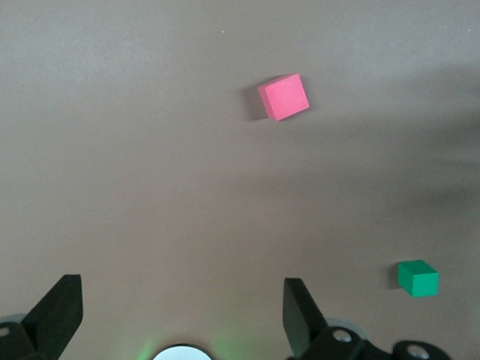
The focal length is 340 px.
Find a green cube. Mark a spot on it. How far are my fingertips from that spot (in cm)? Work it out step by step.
Where the fingertips would meet: at (183, 296), depth ≈ 16.4 cm
Green cube: at (419, 277), depth ≈ 65.2 cm
Ahead = object depth - fingertip depth = 65.2 - 16.4 = 48.8 cm
Right of the fingertips ≈ 42.2 cm
Down from the fingertips ≈ 15.0 cm
Straight-line distance = √(ahead² + right² + down²) = √(48.8² + 42.2² + 15.0²) = 66.2 cm
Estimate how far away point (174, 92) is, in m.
0.611
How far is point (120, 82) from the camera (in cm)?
60.5
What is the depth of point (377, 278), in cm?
70.9
